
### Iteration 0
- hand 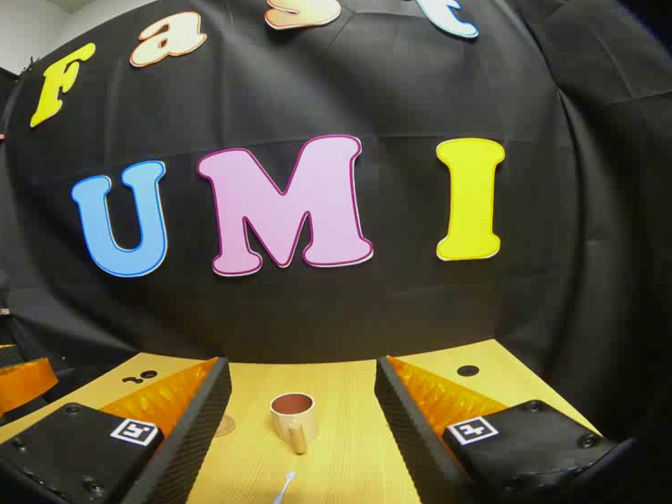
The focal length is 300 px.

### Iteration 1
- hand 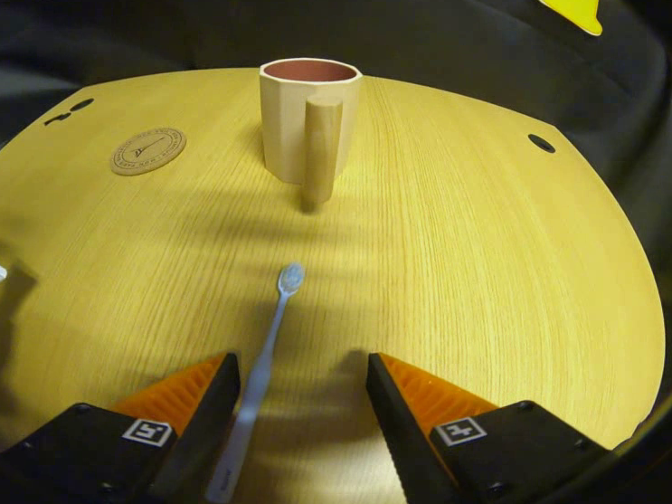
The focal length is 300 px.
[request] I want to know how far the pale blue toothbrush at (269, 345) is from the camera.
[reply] Relative to the camera, the pale blue toothbrush at (269, 345) sits at a depth of 0.158 m.
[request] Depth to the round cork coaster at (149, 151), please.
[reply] From the viewpoint of this photo, the round cork coaster at (149, 151) is 0.246 m away.
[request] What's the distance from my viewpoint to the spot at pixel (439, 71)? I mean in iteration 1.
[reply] In camera coordinates, the spot at pixel (439, 71) has a depth of 0.387 m.
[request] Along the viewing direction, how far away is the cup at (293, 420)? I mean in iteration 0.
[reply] The range from the camera to the cup at (293, 420) is 0.379 m.
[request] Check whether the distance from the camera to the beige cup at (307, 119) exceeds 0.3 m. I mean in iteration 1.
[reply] no
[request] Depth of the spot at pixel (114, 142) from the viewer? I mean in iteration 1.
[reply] Measured from the camera, the spot at pixel (114, 142) is 0.254 m away.
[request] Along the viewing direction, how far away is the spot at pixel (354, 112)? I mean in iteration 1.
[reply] Relative to the camera, the spot at pixel (354, 112) sits at a depth of 0.206 m.
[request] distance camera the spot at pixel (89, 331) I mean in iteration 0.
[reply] The spot at pixel (89, 331) has a depth from the camera of 0.652 m.
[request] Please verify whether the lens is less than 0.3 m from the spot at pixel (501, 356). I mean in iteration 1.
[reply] yes
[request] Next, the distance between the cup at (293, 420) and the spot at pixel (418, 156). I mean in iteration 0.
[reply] The spot at pixel (418, 156) lies at a distance from the cup at (293, 420) of about 0.600 m.
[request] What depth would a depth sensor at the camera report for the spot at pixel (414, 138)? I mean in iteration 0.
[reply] From the look of it, the spot at pixel (414, 138) is 0.561 m from the camera.
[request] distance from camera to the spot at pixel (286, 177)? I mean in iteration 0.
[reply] The spot at pixel (286, 177) lies at roughly 0.570 m from the camera.
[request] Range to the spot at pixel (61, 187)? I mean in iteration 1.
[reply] The depth at the spot at pixel (61, 187) is 0.202 m.
